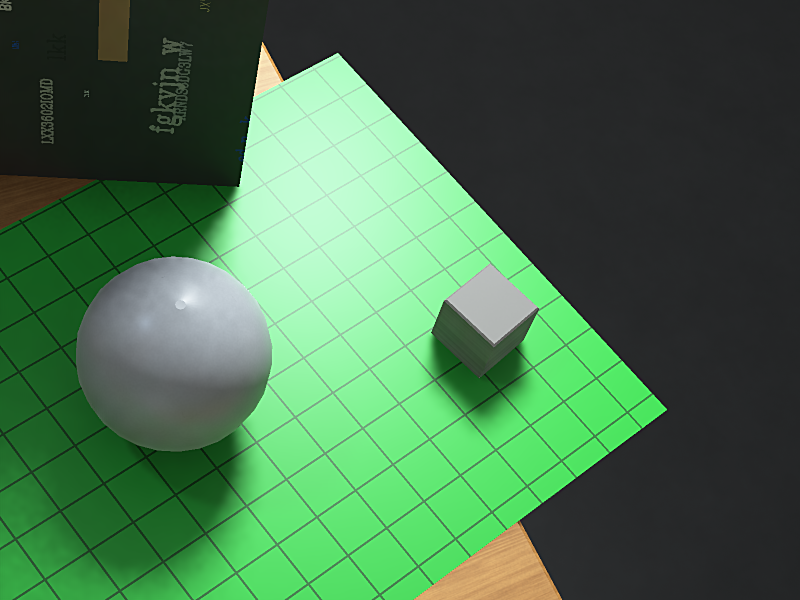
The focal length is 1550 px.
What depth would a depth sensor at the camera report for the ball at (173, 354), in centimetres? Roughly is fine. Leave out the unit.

50

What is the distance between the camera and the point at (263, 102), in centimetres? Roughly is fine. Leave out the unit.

64

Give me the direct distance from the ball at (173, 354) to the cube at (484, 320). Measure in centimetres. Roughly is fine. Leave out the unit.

13

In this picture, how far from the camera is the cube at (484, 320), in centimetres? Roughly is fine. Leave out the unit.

57

